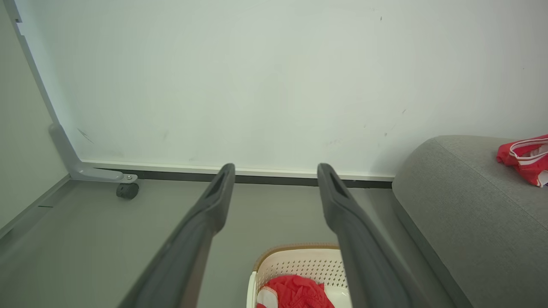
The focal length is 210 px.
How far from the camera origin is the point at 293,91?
2.049 feet

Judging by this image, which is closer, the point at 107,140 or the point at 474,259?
the point at 474,259

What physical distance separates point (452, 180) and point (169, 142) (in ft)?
2.716

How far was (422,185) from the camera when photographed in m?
0.580

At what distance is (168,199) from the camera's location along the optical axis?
2.278 feet

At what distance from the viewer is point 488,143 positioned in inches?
21.44

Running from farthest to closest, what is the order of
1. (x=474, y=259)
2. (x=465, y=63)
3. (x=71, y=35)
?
1. (x=465, y=63)
2. (x=71, y=35)
3. (x=474, y=259)

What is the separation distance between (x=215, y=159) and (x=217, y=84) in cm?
26.4

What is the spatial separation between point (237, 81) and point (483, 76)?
78.3cm

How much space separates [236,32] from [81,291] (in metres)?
0.734

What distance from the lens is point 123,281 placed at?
0.476m

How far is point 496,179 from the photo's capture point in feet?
1.426

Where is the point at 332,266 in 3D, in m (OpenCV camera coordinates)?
(0.138, 0.252, 0.495)

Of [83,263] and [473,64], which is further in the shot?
[473,64]

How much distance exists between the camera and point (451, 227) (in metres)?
0.485

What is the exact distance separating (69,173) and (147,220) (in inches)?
11.50

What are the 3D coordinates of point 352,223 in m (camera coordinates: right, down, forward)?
(0.030, 0.024, 0.081)

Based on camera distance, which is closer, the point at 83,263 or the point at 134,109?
the point at 83,263

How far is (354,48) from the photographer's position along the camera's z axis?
570 mm

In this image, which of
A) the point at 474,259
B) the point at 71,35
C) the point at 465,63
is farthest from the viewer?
the point at 465,63

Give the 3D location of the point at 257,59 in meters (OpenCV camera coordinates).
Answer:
(-0.052, -0.288, 0.568)

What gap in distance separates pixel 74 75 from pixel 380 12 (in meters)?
0.859

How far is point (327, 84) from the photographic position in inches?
24.36
